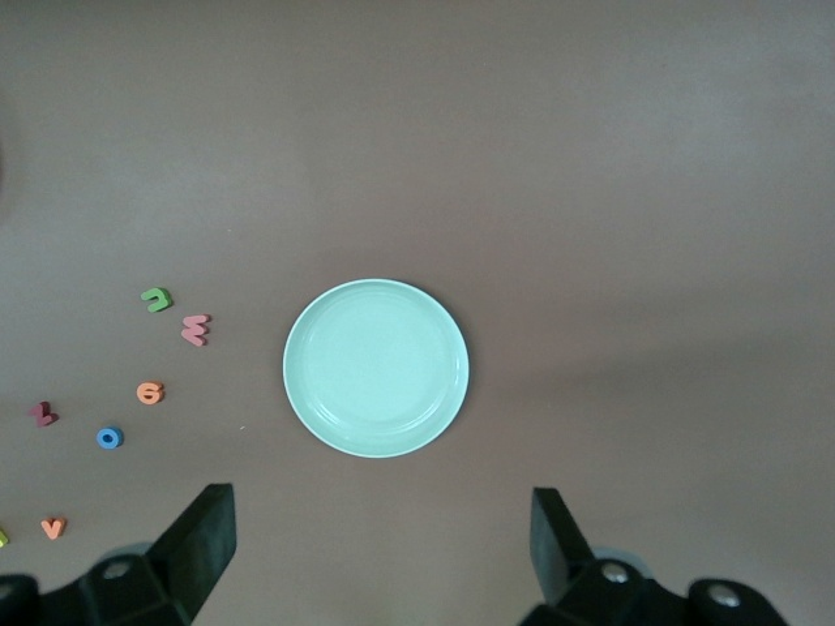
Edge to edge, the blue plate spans 0.197 m.
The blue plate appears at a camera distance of 0.556 m.
